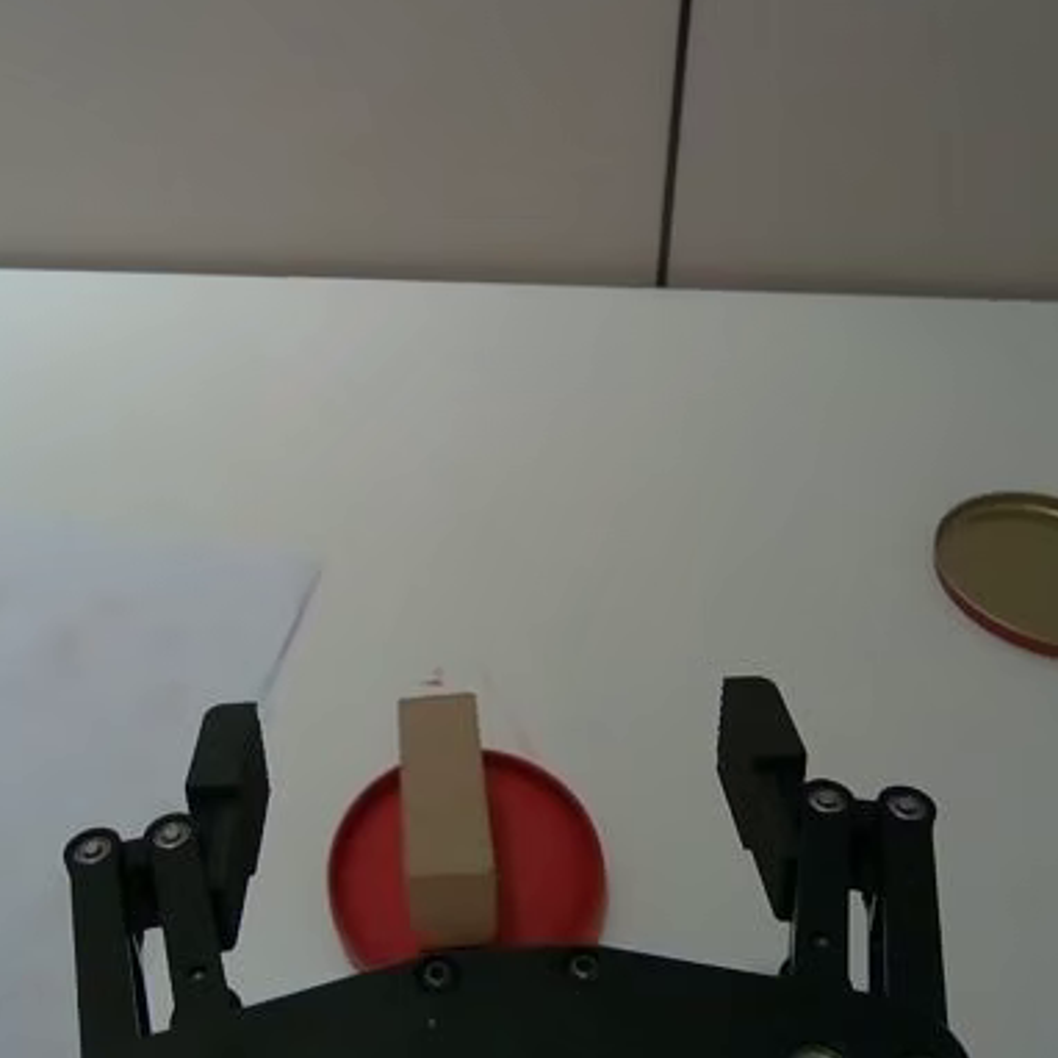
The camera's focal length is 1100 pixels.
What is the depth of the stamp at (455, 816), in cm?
23.8
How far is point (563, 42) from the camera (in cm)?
40.5
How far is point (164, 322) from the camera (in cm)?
44.7
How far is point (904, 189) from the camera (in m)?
0.426
